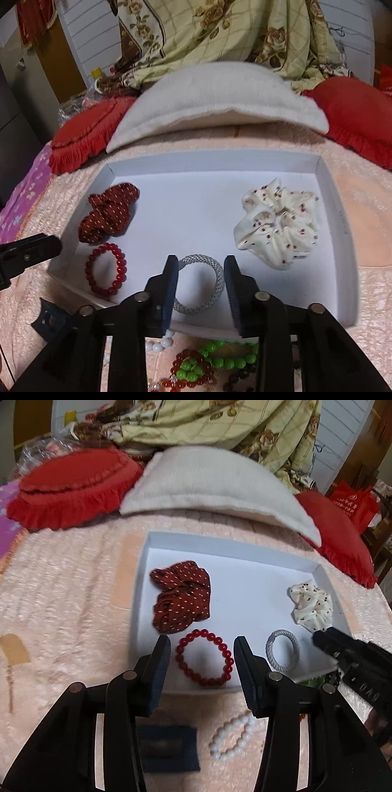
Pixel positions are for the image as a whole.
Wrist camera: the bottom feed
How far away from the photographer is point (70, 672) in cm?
15.4

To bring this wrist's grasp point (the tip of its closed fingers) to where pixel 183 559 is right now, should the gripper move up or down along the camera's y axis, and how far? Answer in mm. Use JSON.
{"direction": "up", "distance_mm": 91}

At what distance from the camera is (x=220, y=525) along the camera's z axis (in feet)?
1.132

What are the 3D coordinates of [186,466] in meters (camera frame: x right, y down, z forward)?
(-0.020, -0.251, 0.296)

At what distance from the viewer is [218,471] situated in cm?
29.6

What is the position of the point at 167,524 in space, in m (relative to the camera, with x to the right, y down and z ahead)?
(-0.051, -0.127, 0.313)

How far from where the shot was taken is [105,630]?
0.625ft

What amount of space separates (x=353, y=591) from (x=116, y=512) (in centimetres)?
60.0

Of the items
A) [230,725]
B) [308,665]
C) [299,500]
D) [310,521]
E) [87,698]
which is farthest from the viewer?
[299,500]

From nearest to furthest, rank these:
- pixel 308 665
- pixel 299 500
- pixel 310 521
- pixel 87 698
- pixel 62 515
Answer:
pixel 87 698 → pixel 308 665 → pixel 62 515 → pixel 310 521 → pixel 299 500

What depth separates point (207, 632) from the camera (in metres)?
0.210

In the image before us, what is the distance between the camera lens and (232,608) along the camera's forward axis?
9.64 inches

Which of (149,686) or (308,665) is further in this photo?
(308,665)

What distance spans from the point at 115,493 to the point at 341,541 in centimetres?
56.7

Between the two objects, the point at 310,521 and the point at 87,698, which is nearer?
the point at 87,698

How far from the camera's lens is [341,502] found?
823mm

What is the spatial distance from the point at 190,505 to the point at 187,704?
0.304 m

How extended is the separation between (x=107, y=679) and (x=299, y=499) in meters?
0.679

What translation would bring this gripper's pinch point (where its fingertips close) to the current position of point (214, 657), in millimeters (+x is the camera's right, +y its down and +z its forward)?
(17, 34, 71)

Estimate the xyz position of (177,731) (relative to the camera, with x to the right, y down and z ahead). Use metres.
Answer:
(-0.017, 0.119, 0.132)

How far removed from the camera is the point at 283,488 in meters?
0.327

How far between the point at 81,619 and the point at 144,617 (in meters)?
0.079

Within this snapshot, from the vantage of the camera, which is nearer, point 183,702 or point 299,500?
point 183,702

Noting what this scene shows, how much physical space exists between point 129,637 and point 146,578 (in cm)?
9.9

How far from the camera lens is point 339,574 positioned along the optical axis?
0.386 m

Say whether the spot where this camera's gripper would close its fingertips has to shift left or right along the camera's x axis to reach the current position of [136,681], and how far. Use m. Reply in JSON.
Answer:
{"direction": "left", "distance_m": 0.030}

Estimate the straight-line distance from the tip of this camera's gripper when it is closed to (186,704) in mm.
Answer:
85
